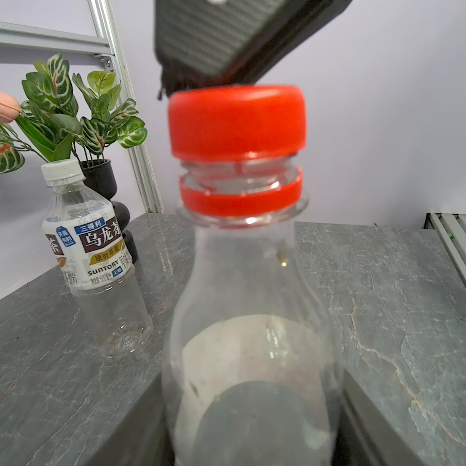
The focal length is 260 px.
Prompt: Would the white cap located at (61, 172) mostly fit inside a crop of the image's right half?
Response: No

Prompt: If you covered the right half of this photo with your hand, would most of the white cap located at (61, 172) still be visible?
Response: Yes

Prompt: If the photo were rotated 360 degrees, which side would the shorter bottle located at (80, 224) end up on, left or right?
Response: Left

Prompt: Compared with panning right, does panning the camera left carry less or more chance of the shorter bottle located at (80, 224) blocking the middle of the view?
Response: More

